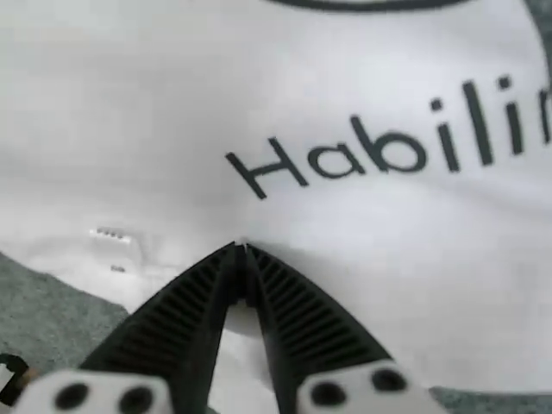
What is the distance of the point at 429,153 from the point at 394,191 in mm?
16

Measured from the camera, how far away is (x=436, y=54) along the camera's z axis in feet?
0.310

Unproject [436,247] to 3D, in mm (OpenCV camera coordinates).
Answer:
(53, 15, 126)

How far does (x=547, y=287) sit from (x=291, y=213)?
0.283ft

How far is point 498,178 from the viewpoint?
0.110m

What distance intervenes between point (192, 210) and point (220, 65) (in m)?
0.052

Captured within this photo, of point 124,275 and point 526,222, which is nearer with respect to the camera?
point 526,222

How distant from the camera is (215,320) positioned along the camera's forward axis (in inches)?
4.18

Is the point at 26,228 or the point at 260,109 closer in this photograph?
the point at 260,109

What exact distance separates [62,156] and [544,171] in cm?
14.8

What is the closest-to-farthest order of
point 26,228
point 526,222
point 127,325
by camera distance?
point 127,325 → point 526,222 → point 26,228

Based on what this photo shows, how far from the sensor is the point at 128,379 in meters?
0.076

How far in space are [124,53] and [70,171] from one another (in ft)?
0.164

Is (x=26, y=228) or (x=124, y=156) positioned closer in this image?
(x=124, y=156)

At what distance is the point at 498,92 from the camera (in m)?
0.097

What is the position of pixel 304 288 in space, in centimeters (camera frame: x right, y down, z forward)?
(0.9, 2.4, 11.0)

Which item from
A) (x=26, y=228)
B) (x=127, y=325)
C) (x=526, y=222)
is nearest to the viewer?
(x=127, y=325)

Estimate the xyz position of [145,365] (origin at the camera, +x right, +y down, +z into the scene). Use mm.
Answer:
(-27, 35, 83)

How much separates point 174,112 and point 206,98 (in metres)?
0.012

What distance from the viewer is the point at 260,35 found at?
0.328 ft

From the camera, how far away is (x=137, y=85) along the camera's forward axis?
4.50 inches

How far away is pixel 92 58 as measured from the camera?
112mm

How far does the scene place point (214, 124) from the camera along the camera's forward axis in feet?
0.383
